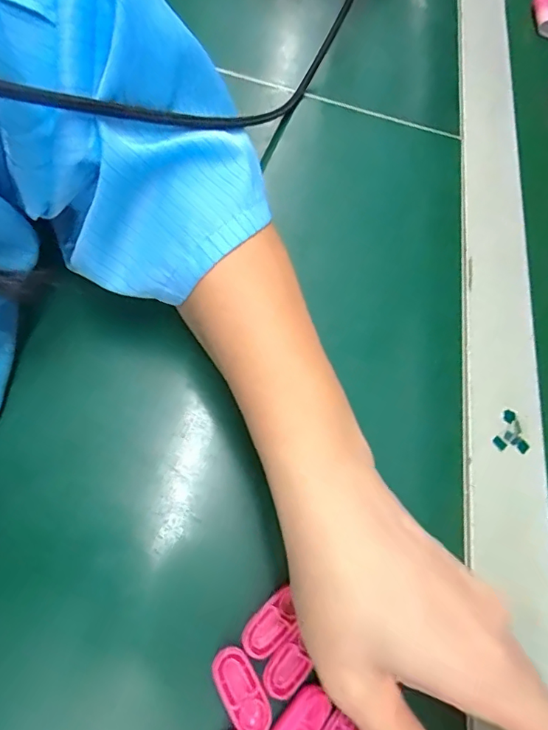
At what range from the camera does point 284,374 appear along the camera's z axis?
0.204 metres

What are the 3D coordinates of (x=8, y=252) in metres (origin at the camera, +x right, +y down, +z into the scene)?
(-0.120, -0.052, 0.222)

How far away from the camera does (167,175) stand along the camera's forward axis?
0.210m

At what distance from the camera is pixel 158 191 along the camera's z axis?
20.9 centimetres

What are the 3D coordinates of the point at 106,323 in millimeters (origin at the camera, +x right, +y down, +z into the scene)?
(-95, -25, 278)

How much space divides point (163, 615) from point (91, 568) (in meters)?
0.052

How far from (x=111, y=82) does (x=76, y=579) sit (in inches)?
10.72

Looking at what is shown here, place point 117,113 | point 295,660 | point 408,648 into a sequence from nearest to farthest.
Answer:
point 408,648
point 117,113
point 295,660

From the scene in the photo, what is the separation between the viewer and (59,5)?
17.5 cm

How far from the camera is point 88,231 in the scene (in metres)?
0.216

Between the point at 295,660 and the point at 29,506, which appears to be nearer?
the point at 295,660

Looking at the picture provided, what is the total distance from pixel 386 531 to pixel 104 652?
20.4cm

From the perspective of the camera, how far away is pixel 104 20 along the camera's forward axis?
0.586ft

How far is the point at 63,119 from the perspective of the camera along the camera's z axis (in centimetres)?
18.7

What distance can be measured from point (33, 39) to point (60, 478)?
9.22 inches

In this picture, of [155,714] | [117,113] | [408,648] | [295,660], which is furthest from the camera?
[155,714]

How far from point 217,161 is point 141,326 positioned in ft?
0.368

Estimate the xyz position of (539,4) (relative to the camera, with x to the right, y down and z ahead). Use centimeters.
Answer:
(27.3, -37.1, 46.3)

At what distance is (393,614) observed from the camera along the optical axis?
165mm

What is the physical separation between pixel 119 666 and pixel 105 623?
0.080ft

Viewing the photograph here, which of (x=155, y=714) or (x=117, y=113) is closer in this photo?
(x=117, y=113)

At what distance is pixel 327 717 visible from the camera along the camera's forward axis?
0.211m

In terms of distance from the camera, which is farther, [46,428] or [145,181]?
[46,428]
